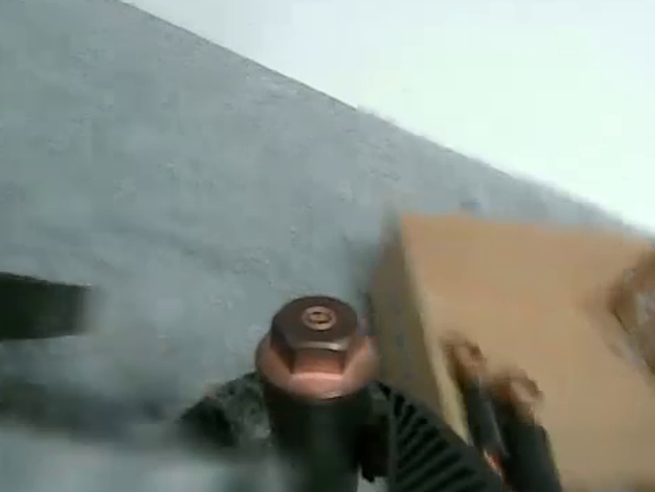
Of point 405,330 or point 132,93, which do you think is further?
point 132,93

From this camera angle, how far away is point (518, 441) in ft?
0.798

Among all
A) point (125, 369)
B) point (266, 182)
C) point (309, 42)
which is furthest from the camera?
point (309, 42)

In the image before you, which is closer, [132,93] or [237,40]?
[132,93]

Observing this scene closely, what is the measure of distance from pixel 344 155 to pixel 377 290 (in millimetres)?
161

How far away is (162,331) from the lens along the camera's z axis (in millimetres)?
271

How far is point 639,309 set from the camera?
1.063 feet

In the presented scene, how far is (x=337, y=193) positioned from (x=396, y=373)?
0.165 metres

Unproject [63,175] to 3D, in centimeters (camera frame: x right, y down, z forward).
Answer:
(-14.4, -3.8, 34.8)

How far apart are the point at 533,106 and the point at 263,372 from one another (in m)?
0.394

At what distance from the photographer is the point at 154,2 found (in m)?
0.554

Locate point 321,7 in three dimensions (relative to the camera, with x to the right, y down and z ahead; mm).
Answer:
(-4, -181, 484)

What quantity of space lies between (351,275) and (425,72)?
0.206 meters

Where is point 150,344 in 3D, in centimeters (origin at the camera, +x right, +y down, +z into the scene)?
(-7.4, 4.1, 26.4)

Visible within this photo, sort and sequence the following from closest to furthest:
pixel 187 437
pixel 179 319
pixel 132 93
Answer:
pixel 187 437 < pixel 179 319 < pixel 132 93

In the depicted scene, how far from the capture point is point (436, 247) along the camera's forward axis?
0.309m

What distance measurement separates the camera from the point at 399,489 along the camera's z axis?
92 mm

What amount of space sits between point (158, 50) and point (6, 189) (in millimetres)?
226

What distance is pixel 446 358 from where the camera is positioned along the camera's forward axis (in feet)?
0.904

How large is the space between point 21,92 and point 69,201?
0.410 ft

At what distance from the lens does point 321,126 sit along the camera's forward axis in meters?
0.466

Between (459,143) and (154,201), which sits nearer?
(154,201)

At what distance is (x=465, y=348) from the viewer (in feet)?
0.909
